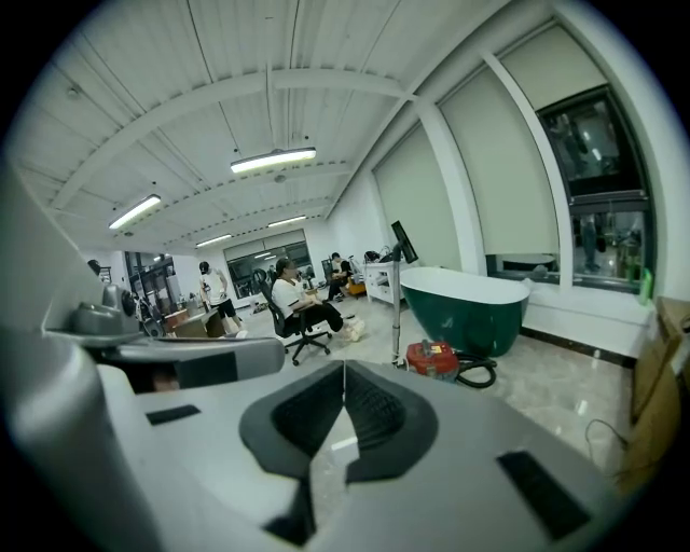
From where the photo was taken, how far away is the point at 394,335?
31.68 inches

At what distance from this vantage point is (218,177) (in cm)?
200.4

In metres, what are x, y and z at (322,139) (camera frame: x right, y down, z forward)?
(-0.374, -2.129, 2.028)

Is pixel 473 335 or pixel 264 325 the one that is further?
pixel 264 325

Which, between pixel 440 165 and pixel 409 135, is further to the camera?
pixel 409 135

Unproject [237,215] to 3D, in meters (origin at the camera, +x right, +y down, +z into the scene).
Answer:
(-2.959, -1.716, 3.741)

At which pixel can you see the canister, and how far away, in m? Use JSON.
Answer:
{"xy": [437, 359], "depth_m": 0.729}

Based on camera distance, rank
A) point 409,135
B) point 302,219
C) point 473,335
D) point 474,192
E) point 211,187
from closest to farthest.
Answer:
point 473,335 < point 474,192 < point 409,135 < point 211,187 < point 302,219

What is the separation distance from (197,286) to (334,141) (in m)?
5.900

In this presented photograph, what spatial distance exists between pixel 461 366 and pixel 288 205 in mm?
4971

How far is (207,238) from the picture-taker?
381.6 centimetres

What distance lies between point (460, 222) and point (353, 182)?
8.913 feet

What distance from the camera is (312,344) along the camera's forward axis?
72.01 inches

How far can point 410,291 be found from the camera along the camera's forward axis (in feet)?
4.864

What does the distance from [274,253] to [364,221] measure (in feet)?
9.434

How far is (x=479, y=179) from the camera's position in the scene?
1.226 metres

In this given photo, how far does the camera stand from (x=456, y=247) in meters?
1.759

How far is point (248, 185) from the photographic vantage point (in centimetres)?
241.7
